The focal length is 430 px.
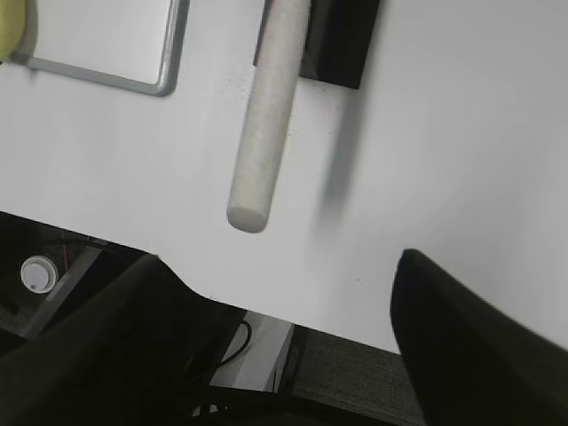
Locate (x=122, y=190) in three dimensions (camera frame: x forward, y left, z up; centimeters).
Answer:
(34.3, 12.8, 0.5)

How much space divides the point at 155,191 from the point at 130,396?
0.257 m

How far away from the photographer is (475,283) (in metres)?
0.322

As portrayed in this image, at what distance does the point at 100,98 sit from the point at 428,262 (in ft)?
0.976

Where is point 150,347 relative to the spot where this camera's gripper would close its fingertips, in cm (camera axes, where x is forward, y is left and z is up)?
(-1.4, 3.2, -1.1)

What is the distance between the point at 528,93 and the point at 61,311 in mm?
629

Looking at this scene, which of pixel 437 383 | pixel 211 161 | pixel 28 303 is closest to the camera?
pixel 437 383

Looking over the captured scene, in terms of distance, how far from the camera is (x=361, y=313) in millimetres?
336

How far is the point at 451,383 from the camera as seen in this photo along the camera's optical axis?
0.285 ft

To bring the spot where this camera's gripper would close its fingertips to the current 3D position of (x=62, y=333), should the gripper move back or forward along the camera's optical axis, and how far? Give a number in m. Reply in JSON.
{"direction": "back", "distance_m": 0.040}

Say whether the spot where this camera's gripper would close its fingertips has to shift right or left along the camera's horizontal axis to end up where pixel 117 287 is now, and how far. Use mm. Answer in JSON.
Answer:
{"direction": "left", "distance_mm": 36}

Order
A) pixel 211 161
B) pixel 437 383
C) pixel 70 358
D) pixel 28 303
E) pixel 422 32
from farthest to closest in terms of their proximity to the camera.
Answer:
pixel 28 303 → pixel 211 161 → pixel 422 32 → pixel 437 383 → pixel 70 358

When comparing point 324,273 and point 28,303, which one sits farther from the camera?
point 28,303

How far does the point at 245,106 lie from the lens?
0.322 metres

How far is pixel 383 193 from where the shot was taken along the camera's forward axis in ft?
1.047

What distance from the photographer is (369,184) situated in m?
0.319

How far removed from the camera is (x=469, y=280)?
0.322 metres

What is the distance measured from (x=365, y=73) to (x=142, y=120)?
169 mm

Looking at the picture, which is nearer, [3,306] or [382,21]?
[382,21]

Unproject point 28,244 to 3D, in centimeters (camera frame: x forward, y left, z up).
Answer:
(118.8, 69.5, -12.9)

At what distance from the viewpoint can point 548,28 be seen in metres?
0.290

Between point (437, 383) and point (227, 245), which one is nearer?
point (437, 383)

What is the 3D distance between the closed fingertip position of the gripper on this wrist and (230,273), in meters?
0.229

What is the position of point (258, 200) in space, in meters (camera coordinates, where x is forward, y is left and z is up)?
(0.181, 0.011, -0.001)

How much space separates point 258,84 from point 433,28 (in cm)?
17.6

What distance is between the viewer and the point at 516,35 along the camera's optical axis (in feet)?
0.960
